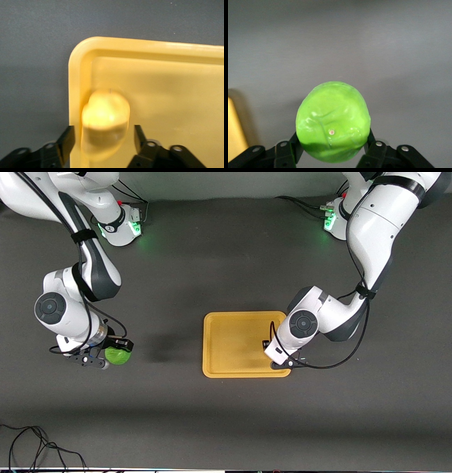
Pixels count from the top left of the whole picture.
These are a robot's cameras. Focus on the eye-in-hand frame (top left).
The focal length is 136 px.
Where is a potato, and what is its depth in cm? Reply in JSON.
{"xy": [105, 120], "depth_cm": 16.0}
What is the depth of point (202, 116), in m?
0.21
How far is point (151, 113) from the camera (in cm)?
20.4
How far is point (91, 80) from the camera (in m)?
0.19
